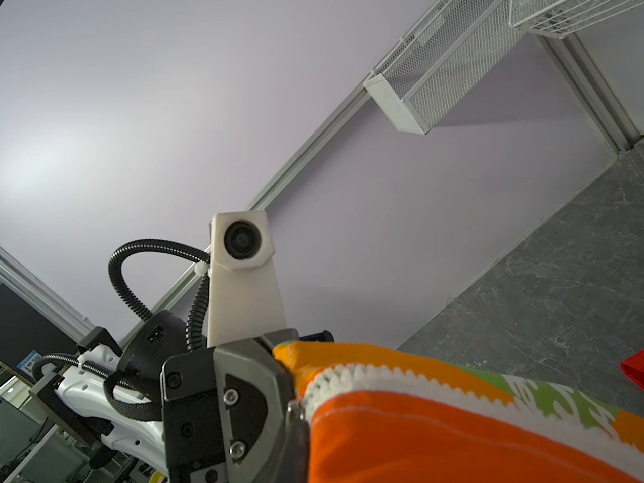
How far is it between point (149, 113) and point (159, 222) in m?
0.19

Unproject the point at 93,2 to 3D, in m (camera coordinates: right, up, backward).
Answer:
(-0.393, 0.384, -0.573)

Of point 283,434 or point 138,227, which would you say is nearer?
point 283,434

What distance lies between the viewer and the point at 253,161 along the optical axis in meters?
0.64

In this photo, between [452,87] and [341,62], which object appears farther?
[341,62]

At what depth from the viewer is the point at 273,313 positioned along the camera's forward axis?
0.19 meters

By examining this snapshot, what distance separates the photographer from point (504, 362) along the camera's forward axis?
0.48 metres

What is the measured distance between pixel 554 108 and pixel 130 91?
29.72 inches

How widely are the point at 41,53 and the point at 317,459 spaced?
2.639 ft

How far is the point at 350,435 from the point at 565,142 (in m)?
0.72

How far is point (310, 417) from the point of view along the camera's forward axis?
0.09 metres

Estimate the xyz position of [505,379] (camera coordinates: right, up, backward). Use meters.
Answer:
(0.053, -0.038, -0.100)

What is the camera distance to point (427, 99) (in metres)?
0.46

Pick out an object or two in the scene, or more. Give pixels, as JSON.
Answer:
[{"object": "zipper teeth", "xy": [351, 376]}]

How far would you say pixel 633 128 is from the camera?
60.0 cm

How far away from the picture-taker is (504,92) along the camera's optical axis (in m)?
0.61

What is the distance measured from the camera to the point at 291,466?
0.07m

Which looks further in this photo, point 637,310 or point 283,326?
point 637,310
